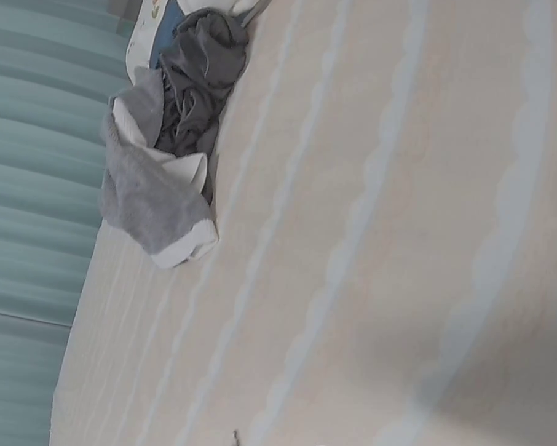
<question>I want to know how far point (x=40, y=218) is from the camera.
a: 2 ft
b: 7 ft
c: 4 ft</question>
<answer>c</answer>
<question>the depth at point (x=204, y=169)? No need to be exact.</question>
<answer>1 ft.</answer>
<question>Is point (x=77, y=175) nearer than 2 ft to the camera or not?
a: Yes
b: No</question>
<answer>b</answer>
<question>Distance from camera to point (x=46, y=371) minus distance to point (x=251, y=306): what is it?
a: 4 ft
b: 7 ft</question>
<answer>a</answer>
